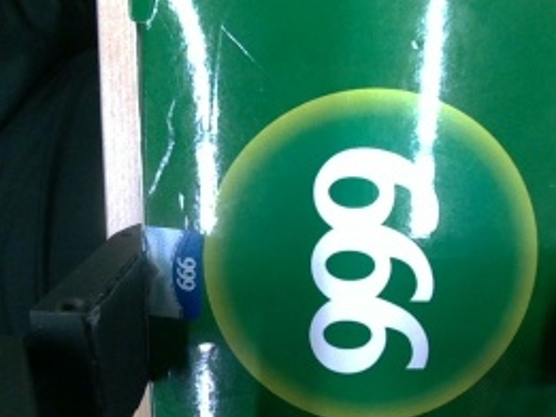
The image puts pixel [150, 69] at a depth of 0.073 m.
The z-distance from the camera to pixel [148, 290] is 0.079 m.
The image puts pixel [331, 256] at a depth of 0.073 m.
As the crow flies, pixel [182, 324] to pixel [248, 13] is 0.050 m.
The camera sees pixel [133, 247] at a depth of 0.081 m.
distance from pixel [133, 247] to pixel [331, 256] is roughly 0.034 m
Looking through the camera, pixel [248, 13] is about 0.068 m away.
Pixel [384, 288] sits 0.073 m from the camera.
